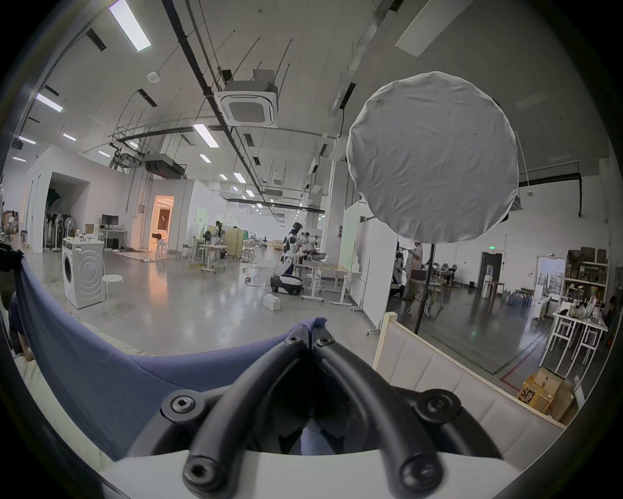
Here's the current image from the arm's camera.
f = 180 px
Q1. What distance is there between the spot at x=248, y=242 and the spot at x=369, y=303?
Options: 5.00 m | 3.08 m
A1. 5.00 m

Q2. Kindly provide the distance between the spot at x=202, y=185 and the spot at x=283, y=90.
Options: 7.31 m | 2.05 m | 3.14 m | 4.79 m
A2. 4.79 m

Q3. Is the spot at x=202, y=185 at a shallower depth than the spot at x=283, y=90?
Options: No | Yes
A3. No

